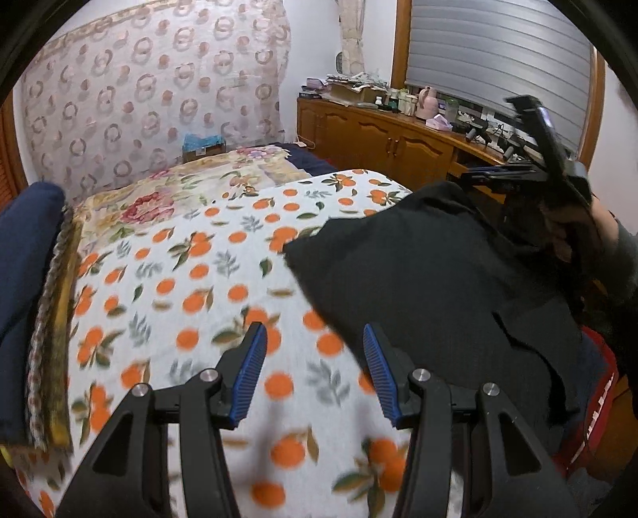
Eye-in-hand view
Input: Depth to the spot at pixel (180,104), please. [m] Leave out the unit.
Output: 1.344
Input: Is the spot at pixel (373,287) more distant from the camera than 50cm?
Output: no
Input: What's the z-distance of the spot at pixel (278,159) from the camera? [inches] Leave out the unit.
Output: 45.9
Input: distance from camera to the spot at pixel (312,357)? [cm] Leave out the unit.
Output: 17.1
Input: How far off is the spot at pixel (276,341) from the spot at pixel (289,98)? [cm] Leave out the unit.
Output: 225.0
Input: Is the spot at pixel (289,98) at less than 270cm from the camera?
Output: yes
